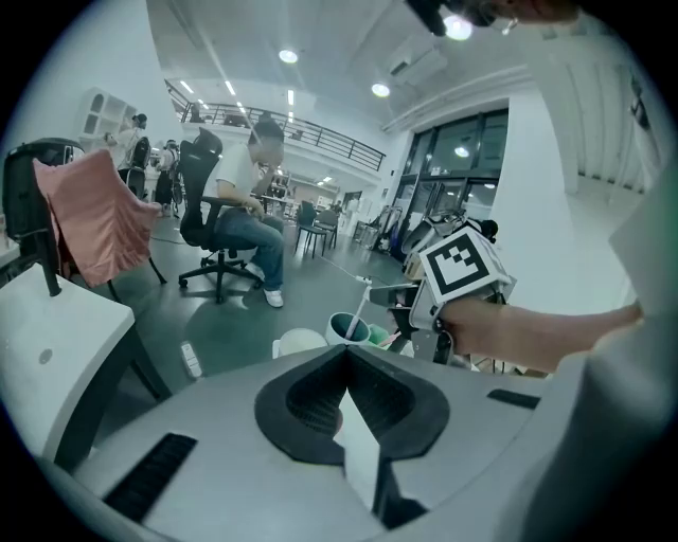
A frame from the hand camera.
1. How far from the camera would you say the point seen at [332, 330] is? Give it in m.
About 0.3 metres.
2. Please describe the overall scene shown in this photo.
The photo shows a bright, spacious indoor room with white walls, a dark greenish floor and a railed upper level, viewed through a wide-angle lens. A gripper occupies the foreground, and an outstretched arm is visible on the right beside a white cube bearing a black square marker. Chairs and several people can be seen farther back.
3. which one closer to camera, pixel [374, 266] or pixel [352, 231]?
Pixel [374, 266].
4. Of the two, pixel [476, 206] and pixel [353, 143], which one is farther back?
Pixel [353, 143].
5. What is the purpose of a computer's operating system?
An operating system manages a computer's hardware and allows other programs to run on it.
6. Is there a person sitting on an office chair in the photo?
Yes, there is.
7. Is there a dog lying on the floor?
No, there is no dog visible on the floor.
